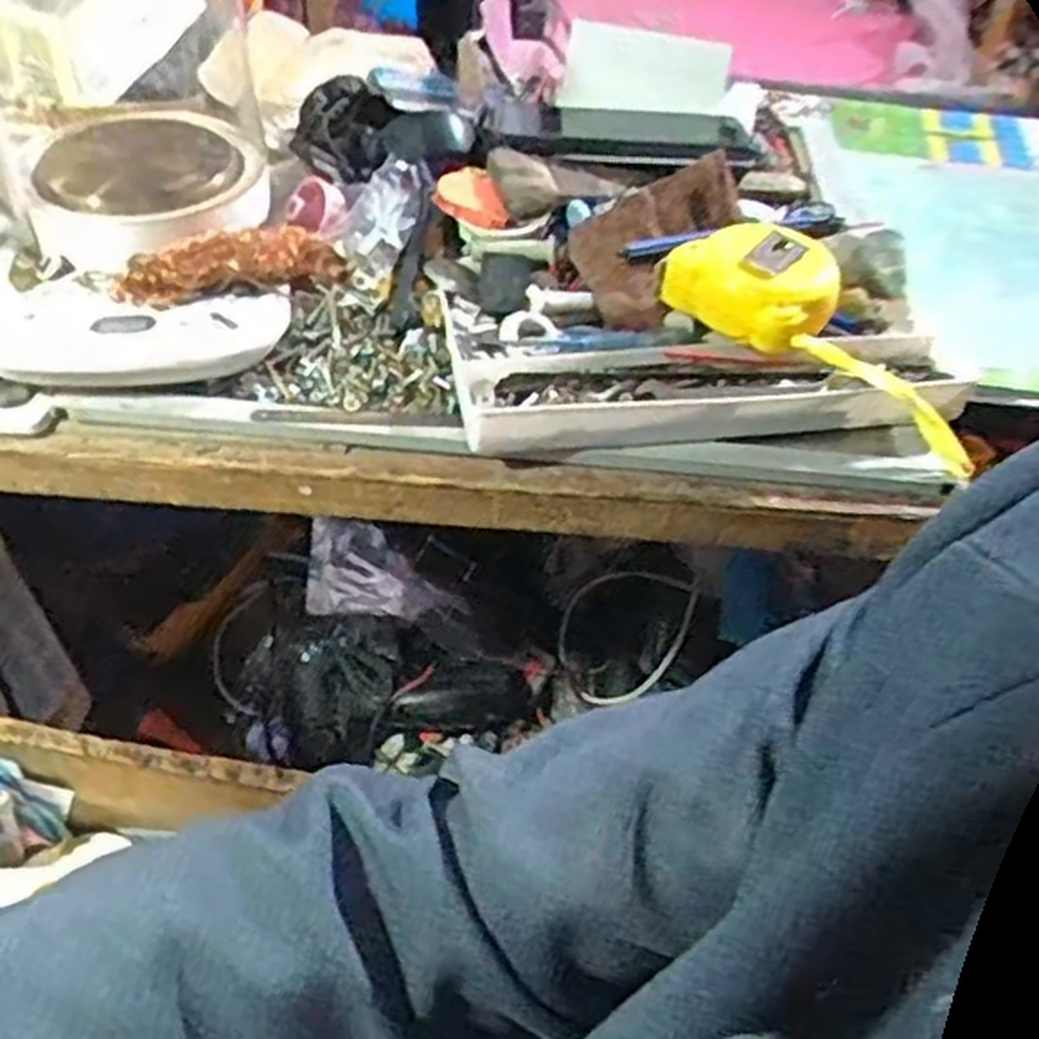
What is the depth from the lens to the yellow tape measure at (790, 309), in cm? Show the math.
Opposite edges: (659, 277), (974, 466)
Actual span parallel to the image plane ≈ 19.2 cm
Span in pixels = √((974 - 659)² + (466 - 277)²) = 367 px
Focal length ≈ 1010 px
Depth = focal length · actual span / span in pixels = 1010 · 19.2 / 367 = 52.8 cm
